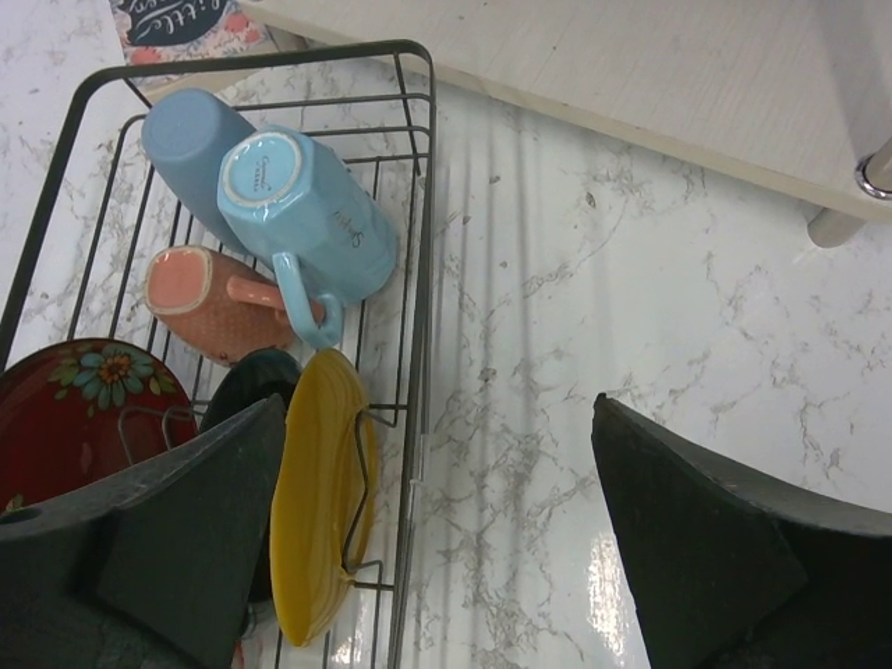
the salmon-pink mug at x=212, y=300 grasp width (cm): 5.7
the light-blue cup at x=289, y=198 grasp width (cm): 7.5
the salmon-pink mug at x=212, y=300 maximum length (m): 0.095
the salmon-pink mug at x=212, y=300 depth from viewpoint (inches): 12.1
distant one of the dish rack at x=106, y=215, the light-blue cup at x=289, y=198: dish rack
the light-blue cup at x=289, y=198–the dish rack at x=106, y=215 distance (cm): 29.4
